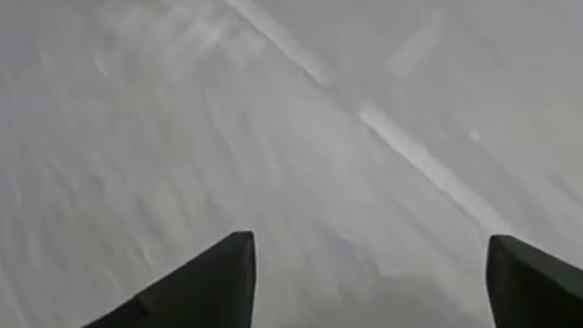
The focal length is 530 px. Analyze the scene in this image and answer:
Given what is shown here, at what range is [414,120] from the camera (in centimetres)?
22.9

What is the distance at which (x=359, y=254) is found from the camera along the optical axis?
218mm

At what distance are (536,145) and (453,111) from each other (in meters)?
0.04

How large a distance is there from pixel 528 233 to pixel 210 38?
0.17 m

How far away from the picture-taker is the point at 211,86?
25.3cm

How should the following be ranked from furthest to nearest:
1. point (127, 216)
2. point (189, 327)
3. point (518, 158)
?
1. point (127, 216)
2. point (518, 158)
3. point (189, 327)

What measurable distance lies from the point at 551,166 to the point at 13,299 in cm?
24.4

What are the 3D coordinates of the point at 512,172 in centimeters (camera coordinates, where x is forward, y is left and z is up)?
(21.4, -9.3, -0.4)

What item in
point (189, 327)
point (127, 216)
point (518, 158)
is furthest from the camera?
point (127, 216)

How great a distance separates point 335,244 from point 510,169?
0.264 ft

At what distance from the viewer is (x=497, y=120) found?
221 mm

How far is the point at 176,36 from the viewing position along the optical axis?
0.866ft

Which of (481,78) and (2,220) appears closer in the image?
(481,78)

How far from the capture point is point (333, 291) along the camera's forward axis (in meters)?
0.21

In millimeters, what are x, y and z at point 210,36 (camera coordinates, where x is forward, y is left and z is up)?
(260, 39, 63)

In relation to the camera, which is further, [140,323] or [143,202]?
[143,202]

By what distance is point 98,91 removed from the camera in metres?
0.26

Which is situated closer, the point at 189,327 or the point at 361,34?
the point at 189,327

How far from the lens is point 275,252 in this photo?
8.85 inches

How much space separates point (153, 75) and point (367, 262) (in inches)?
5.41

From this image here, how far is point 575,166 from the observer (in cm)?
21.0

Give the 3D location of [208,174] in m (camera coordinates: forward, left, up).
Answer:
(0.240, 0.037, -0.005)
